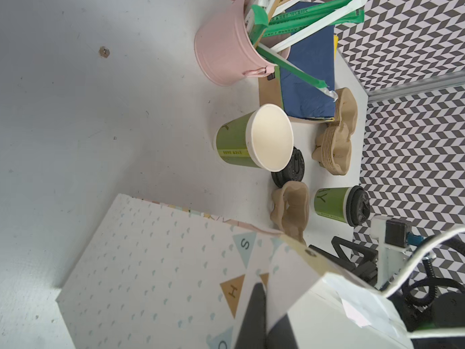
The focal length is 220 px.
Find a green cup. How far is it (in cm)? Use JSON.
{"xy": [255, 140], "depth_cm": 31.2}
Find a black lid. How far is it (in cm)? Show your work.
Location: (293, 170)
Edge pixels: (278, 186), (302, 157)
Span in the image = √((302 - 278)² + (186 - 157)²) = 38 px
Actual span ≈ 8.9 cm
Distance = focal length × actual span / span in the image = 220 × 8.9 / 38 = 51.5 cm
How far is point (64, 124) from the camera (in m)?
0.24
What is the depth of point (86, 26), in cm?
25.8
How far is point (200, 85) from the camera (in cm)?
36.6
